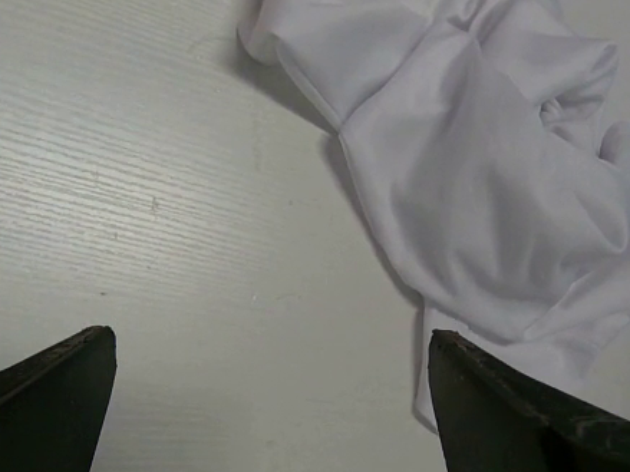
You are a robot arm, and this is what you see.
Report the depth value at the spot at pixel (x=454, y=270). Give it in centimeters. approx. 34.6 centimeters
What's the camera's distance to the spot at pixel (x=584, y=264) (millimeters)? approx. 334 millimeters
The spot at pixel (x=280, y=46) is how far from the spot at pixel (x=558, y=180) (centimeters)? approx. 17.0 centimeters
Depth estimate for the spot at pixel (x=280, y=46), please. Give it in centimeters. approx. 29.2 centimeters
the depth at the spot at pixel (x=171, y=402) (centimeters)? approx. 28.0 centimeters
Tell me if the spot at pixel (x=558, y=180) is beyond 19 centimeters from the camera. yes
